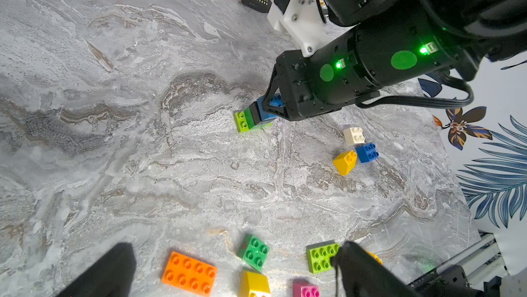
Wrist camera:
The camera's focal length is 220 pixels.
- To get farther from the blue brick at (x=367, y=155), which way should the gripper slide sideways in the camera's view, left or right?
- left
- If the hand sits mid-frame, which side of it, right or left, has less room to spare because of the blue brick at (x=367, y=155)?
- right
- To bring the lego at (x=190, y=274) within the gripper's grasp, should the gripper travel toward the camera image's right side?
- no
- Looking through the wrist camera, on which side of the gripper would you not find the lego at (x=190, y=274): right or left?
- right
